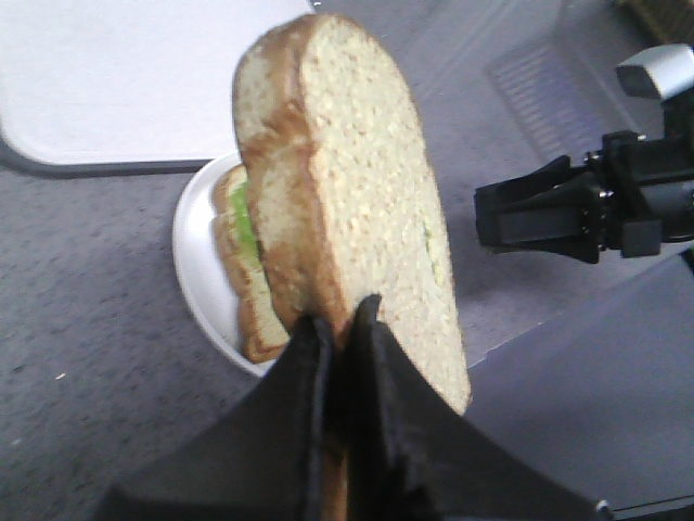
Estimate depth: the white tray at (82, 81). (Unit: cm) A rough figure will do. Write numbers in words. Thirty-six centimetres.
